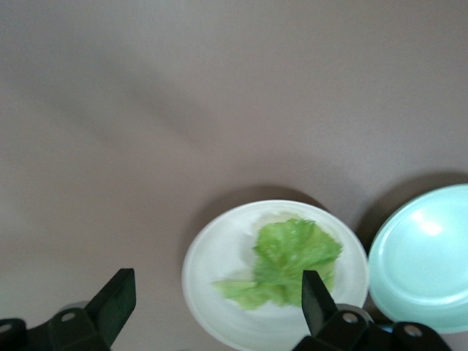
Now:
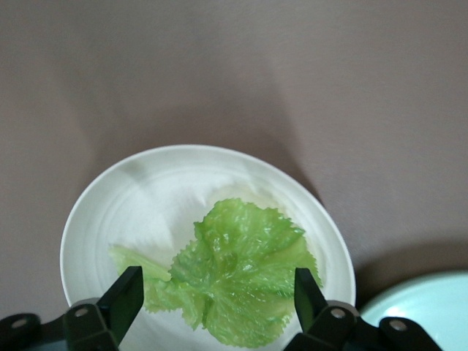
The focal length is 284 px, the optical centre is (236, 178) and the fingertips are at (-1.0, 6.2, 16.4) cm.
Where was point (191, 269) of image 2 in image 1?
[263, 273]
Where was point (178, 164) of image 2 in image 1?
[228, 222]
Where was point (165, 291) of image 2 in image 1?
[255, 293]
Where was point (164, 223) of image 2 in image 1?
[235, 256]
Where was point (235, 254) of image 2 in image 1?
[283, 253]
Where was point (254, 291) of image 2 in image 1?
[305, 268]
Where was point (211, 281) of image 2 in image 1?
[278, 274]
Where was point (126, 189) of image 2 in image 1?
[205, 250]
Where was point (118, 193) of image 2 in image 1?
[202, 254]
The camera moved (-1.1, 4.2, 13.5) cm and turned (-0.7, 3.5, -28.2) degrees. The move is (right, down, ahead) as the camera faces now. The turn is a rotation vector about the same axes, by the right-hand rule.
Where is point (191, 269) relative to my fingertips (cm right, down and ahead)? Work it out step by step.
Same point in image 1: (263, 273)
Lens distortion: small
With the camera's turn undone = (263, 273) rotated by (0.7, -3.5, 28.2) degrees = (199, 267)
Disparity in x = 199 - 191 = 8 px, too small to triangulate
Depth ~ 20.4 cm
Right of the camera = (x - centre x) * depth / focal length = (191 - 236) * 20.4 / 284 = -3.2 cm
Down from the camera = (y - centre y) * depth / focal length = (269 - 178) * 20.4 / 284 = 6.5 cm
Offset = (right, down, depth) - fingertips = (-3.2, 6.5, 20.4) - (-1.0, 6.2, 16.4) = (-2.2, 0.3, 4.0) cm
Between the fingers? no
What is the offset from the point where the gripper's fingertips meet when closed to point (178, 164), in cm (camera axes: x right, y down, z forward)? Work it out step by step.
Same point in image 1: (228, 222)
Lens distortion: small
With the camera's turn undone = (228, 222) rotated by (0.7, -3.5, 28.2) degrees = (192, 206)
Disparity in y = 206 - 164 = 42 px
Pixels from centre = 206 - 178 = 28 px
Depth = (focal length * move down - pixels from centre * move ahead) / disparity = (284 * 4.2 - 28 * 13.5) / 42 = (1192.8 - 378) / 42 = 814.8 / 42 = 19.4 cm
Right of the camera = (x - centre x) * depth / focal length = (178 - 236) * 19.4 / 284 = -4.0 cm
Down from the camera = (y - centre y) * depth / focal length = (164 - 178) * 19.4 / 284 = -1.0 cm
Offset = (right, down, depth) - fingertips = (-4.0, -1.0, 19.4) - (-1.0, 6.2, 16.4) = (-3.0, -7.2, 3.0) cm
Between the fingers? no
